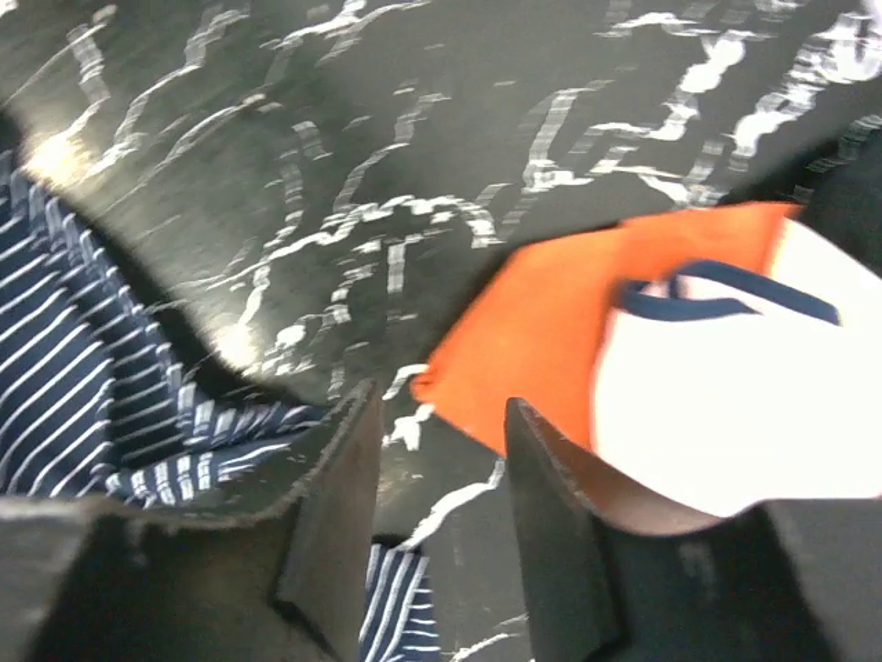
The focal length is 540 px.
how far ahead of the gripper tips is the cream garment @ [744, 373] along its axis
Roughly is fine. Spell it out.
four centimetres
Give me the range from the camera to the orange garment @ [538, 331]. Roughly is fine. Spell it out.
twenty centimetres
